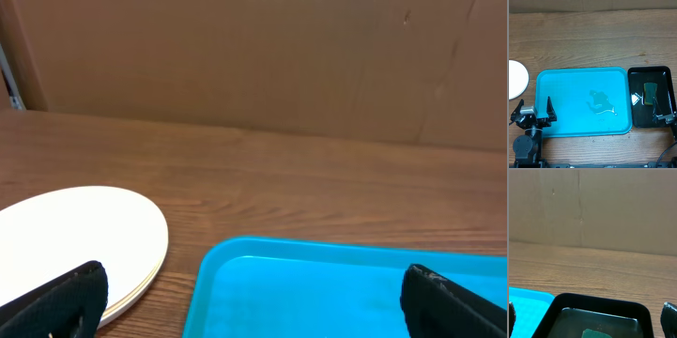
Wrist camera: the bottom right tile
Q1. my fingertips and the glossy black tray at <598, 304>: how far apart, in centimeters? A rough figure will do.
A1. 24cm

